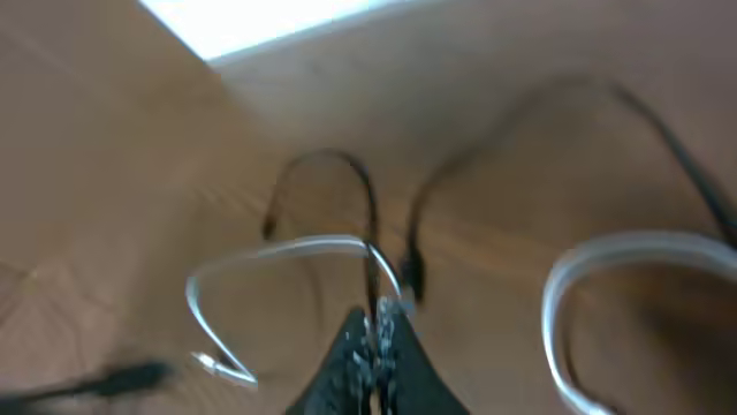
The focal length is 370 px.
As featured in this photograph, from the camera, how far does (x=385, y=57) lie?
49.5 centimetres

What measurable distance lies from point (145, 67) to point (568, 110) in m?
0.900

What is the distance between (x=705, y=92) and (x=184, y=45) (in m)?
0.961

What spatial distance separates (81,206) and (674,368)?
1.009 meters

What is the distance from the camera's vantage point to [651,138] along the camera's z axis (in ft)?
0.786

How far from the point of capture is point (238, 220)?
0.457 meters

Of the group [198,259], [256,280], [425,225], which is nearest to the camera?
[425,225]

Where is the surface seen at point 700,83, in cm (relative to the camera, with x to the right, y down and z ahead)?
(22.0, -8.0, 24.3)

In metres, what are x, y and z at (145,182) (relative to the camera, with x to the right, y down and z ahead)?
(-0.432, -0.046, 0.732)

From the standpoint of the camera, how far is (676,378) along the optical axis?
0.170 m

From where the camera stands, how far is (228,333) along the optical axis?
13.83 inches

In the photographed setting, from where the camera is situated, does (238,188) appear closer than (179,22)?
Yes

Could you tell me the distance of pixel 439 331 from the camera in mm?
244

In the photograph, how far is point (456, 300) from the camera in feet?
0.818

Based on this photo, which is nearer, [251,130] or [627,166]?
[627,166]

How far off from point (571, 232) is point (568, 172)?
0.048m

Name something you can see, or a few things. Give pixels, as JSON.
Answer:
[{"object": "white cable", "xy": [265, 250]}, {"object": "black cable", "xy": [367, 189]}]

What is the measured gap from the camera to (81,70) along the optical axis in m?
0.786
